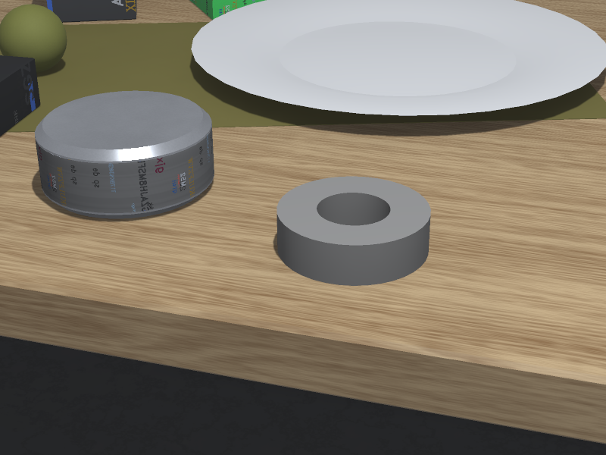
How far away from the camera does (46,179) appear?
0.489m

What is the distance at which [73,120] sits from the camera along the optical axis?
49.9 cm

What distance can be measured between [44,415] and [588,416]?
1520 mm

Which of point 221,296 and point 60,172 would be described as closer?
point 221,296

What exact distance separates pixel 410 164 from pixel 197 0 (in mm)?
328

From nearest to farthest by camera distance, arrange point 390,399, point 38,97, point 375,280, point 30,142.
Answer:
point 390,399 < point 375,280 < point 30,142 < point 38,97

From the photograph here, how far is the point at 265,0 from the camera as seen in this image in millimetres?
777

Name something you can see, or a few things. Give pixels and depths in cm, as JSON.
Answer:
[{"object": "ball", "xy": [33, 36], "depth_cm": 64.0}]

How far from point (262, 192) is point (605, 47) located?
0.919 ft

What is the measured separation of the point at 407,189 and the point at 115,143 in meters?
0.134

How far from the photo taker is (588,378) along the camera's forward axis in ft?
1.219

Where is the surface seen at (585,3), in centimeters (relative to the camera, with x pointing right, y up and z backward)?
(21.9, 17.4, -80.5)

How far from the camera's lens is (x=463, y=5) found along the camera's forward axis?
75.9 centimetres

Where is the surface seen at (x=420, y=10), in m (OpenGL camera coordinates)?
(0.086, 0.159, -0.758)

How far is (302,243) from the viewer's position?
1.405 ft

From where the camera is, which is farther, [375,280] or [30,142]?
[30,142]

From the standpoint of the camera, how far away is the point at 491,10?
747mm

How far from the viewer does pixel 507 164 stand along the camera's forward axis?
0.535 metres
